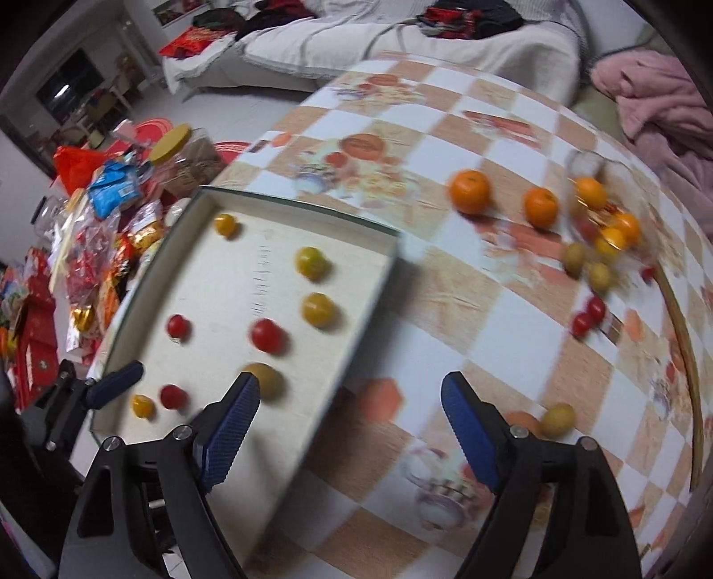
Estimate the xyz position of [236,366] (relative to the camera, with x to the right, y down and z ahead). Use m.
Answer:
(-0.087, 0.047, 0.193)

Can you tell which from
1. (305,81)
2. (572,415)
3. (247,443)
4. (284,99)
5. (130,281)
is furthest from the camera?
(284,99)

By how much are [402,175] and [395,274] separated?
0.342ft

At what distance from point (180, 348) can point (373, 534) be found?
0.708ft

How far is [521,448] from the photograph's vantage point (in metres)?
0.064

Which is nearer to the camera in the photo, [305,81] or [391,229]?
[391,229]

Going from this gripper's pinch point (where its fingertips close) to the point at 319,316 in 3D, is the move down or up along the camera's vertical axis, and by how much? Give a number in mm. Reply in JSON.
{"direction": "up", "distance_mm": 28}

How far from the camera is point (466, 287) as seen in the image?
18.9 centimetres

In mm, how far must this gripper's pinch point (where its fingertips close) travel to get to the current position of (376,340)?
63

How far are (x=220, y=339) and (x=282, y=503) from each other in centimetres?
13.8

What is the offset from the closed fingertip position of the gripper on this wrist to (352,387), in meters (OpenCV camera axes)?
(0.000, 0.020, 0.051)

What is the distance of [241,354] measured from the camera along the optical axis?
0.642 feet

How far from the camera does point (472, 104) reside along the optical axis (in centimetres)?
25.8

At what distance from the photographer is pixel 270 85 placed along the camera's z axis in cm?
109.3

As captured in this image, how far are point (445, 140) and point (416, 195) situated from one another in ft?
0.297

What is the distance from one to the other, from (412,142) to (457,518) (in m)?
0.337

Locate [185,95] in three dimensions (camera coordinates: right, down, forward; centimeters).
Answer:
(-168.6, -213.8, 180.8)

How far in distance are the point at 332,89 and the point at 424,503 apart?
0.484 meters

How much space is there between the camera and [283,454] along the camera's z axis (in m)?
0.168

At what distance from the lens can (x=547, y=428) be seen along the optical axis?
13.2cm

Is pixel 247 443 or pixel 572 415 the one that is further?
pixel 247 443

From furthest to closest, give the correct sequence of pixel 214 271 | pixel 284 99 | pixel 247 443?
pixel 284 99 → pixel 214 271 → pixel 247 443

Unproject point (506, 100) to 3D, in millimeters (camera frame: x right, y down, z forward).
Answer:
(214, -277, 249)

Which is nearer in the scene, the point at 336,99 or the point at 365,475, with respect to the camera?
the point at 365,475

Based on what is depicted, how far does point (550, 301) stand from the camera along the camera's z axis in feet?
0.569

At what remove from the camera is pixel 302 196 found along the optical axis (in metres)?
0.243

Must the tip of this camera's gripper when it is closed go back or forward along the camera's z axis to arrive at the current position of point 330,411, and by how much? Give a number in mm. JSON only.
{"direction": "forward", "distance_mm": 48}
